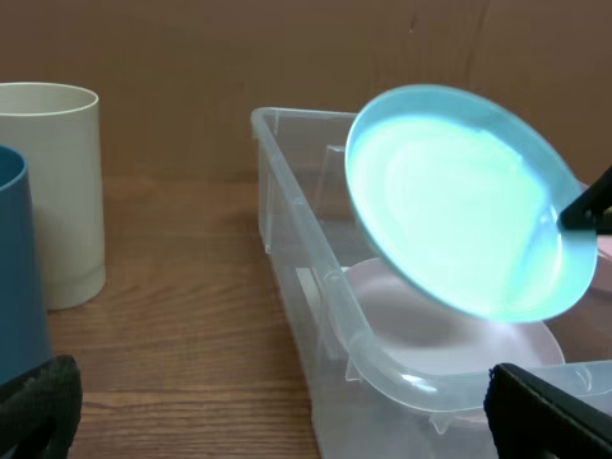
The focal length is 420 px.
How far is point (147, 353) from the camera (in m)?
0.316
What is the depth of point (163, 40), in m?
0.511
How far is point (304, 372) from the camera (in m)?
0.310
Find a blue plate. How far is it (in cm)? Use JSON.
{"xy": [458, 205], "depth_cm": 29.9}
